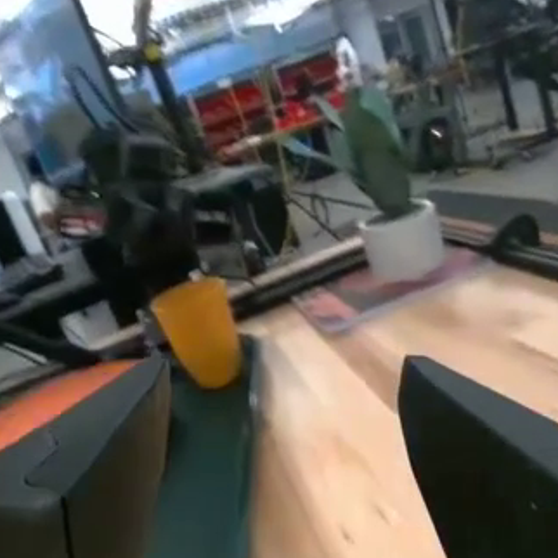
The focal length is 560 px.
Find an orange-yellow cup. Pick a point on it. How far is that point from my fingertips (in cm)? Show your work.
Where the fingertips would meet: pixel (289, 385), depth: about 10.9 cm
Orange-yellow cup: pixel (189, 307), depth: about 58.2 cm
Ahead = object depth - fingertip depth = 58.2 - 10.9 = 47.3 cm
Right of the fingertips: about -5.7 cm
Down from the fingertips: about 0.1 cm
Straight-line distance = sqrt(ahead^2 + right^2 + down^2) = sqrt(47.3^2 + (-5.7)^2 + 0.1^2) = 47.6 cm
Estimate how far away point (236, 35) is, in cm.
437.5
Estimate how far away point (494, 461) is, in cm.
7.1
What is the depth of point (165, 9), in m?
4.26
